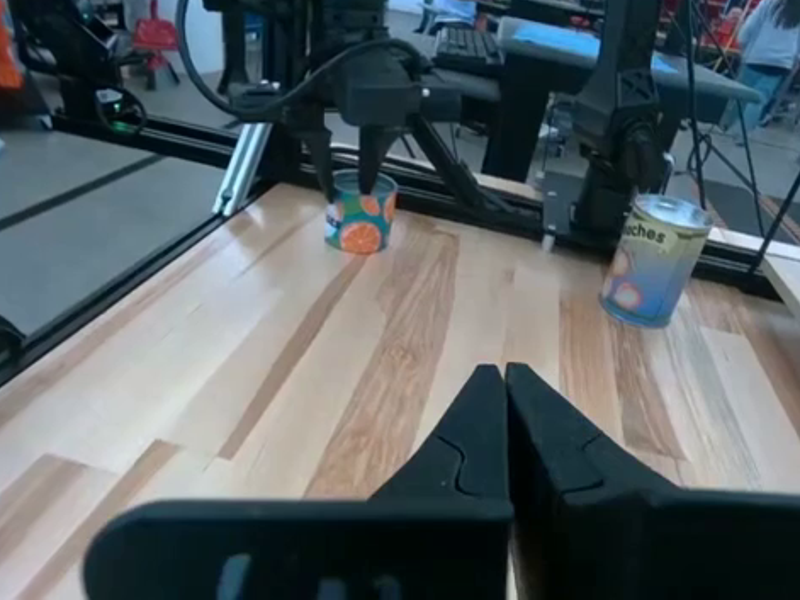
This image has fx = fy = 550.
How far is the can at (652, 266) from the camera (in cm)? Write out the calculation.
True size ≈ 11.5 cm
Endpoints: (631, 324), (678, 200)
Apparent size = √((678 − 631)² + (324 − 200)²) = 133 px
Distance = focal length × true size ÷ apparent size = 550 × 11.5 ÷ 133 = 47.6 cm
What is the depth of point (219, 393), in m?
0.338
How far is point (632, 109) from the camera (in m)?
0.518
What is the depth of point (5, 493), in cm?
26.0
